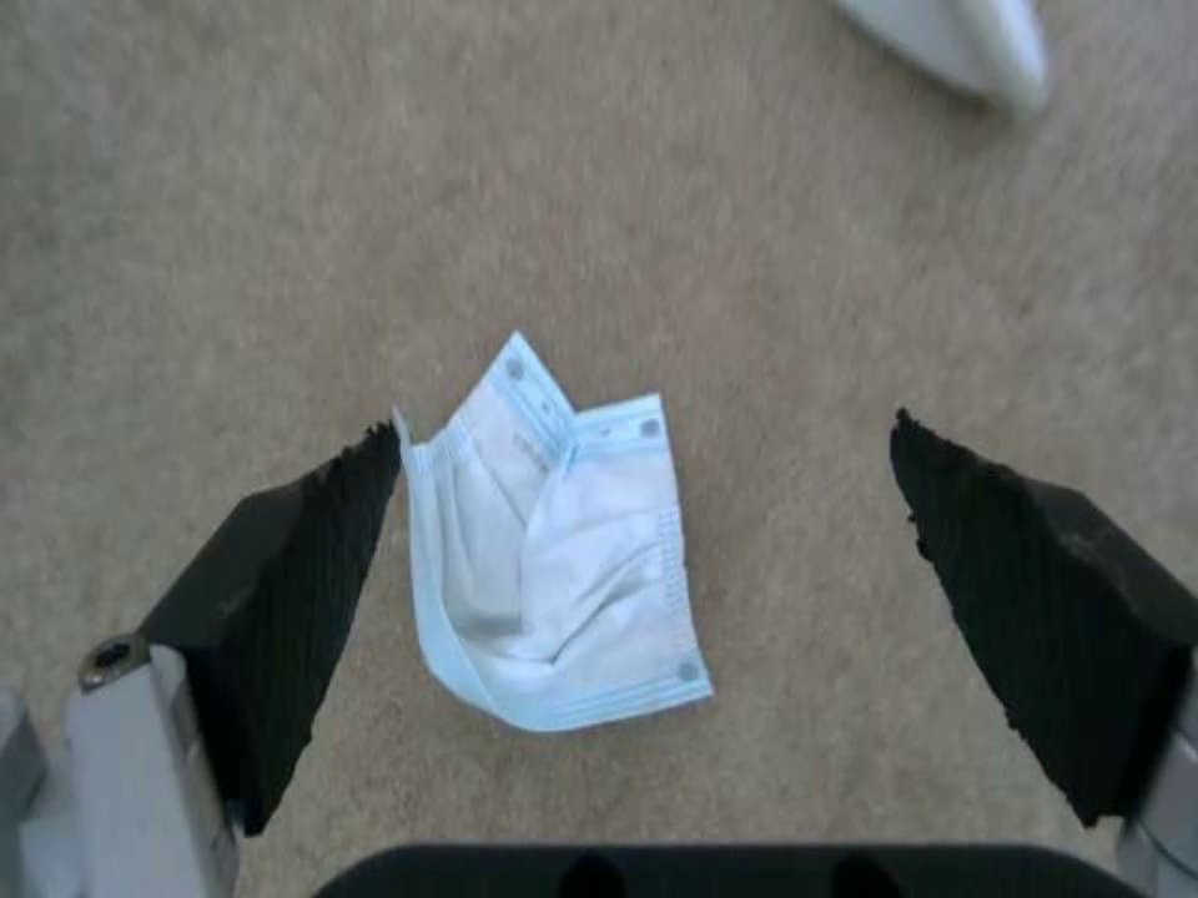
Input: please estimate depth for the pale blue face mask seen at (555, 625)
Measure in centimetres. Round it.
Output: The depth is 22 cm.
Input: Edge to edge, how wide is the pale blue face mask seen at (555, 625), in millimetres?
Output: Roughly 99 mm.
